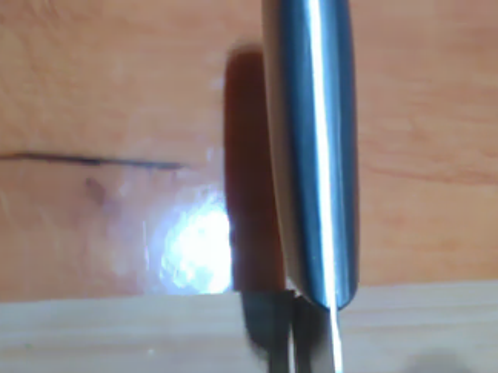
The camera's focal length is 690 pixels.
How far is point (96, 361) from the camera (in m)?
0.256
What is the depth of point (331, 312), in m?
0.168
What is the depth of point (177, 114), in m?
0.282
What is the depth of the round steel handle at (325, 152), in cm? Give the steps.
Real size ~ 2.0 cm
Endpoints: (272, 155), (355, 151)
Apparent size = sqrt((355 - 272)**2 + (155 - 151)**2) = 83 px
Distance = focal length * real size / apparent size = 690 * 2.0 / 83 = 16.6 cm
